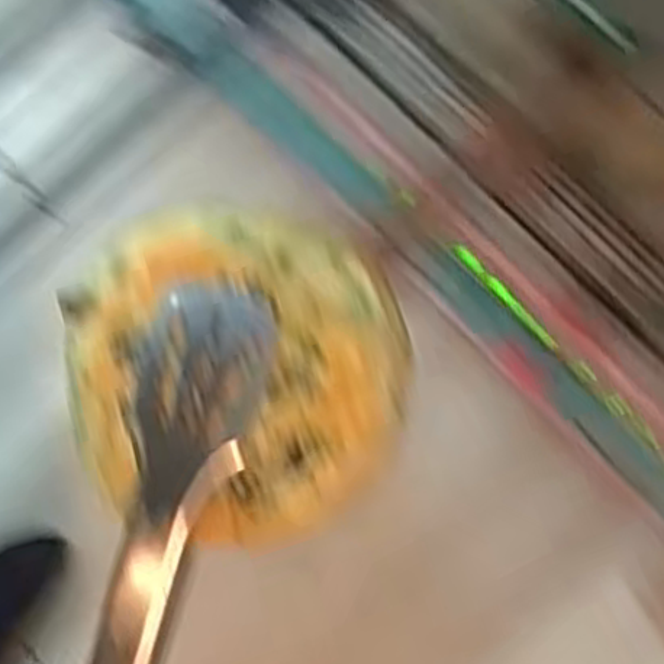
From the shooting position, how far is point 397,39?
58.2cm

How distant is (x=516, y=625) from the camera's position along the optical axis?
1143mm

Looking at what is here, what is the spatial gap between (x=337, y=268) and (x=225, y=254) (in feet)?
0.12

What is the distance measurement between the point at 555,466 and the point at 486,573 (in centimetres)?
14.1

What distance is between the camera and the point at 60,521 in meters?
1.14

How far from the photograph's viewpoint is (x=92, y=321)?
34.6cm

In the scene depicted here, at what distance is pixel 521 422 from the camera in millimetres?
1090

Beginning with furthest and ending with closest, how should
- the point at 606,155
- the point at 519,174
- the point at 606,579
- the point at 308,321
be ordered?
the point at 606,579, the point at 519,174, the point at 606,155, the point at 308,321

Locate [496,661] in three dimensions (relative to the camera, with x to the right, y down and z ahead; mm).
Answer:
(169, 338, 1148)

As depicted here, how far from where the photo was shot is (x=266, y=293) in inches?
13.28

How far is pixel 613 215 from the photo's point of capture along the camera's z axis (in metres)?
0.57

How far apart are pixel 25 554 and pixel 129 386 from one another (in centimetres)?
85.8

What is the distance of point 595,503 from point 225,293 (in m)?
0.84

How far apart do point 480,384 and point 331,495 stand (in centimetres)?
75.3

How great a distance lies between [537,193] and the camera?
591 mm

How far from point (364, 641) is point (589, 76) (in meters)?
0.82

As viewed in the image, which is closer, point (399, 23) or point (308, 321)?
point (308, 321)

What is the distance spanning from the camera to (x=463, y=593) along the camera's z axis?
3.776 ft

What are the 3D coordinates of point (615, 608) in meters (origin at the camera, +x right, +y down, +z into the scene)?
(0.284, 0.273, 1.112)

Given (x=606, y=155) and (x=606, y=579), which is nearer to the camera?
(x=606, y=155)

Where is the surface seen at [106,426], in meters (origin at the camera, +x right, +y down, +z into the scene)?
(-0.076, 0.031, 0.352)

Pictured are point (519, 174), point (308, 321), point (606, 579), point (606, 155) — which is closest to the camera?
point (308, 321)
